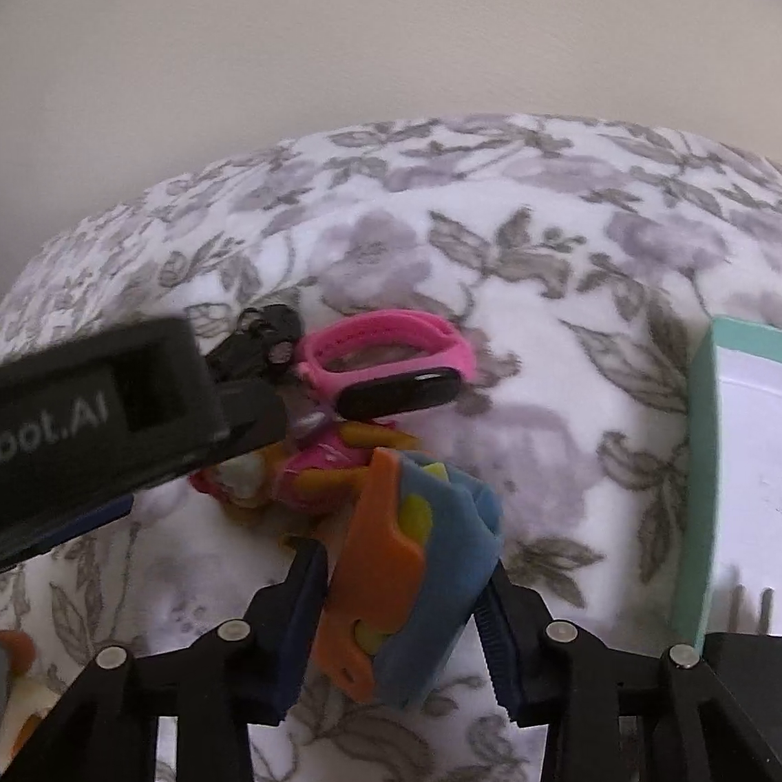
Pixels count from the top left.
- Scanning this photo from bottom to top, which of the orange-and-blue toy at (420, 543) or the pink wristband watch do you reach last?
- The pink wristband watch.
- Suppose the gripper picks items starting from the bottom of the frame and working up. Which of the pink wristband watch or the orange-and-blue toy does it pick first?
- The orange-and-blue toy.
- Flicking between left and right images of a stereo camera here, which would appear to jump more: the pink wristband watch or the orange-and-blue toy?
- The orange-and-blue toy.
